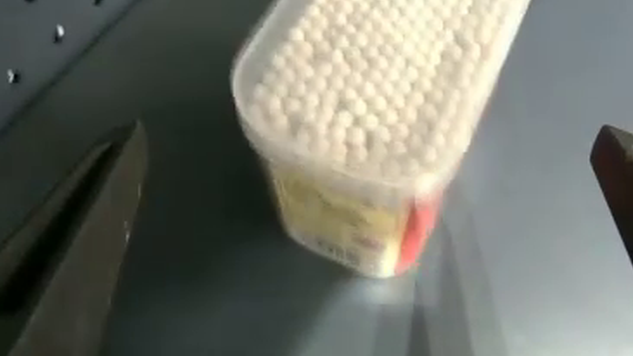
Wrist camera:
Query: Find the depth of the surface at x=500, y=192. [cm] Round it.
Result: Around 20 cm.
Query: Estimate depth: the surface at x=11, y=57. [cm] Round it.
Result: Roughly 22 cm.
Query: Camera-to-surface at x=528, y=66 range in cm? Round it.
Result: Roughly 22 cm.
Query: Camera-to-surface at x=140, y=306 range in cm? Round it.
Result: Maybe 20 cm.
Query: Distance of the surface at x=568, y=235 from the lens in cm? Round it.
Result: It's 19 cm away.
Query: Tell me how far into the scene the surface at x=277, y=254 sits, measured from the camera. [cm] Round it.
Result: The camera is 20 cm from the surface at x=277, y=254.
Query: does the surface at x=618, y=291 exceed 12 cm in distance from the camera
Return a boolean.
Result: True
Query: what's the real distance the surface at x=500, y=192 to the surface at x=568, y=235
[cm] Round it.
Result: Straight line: 3 cm.
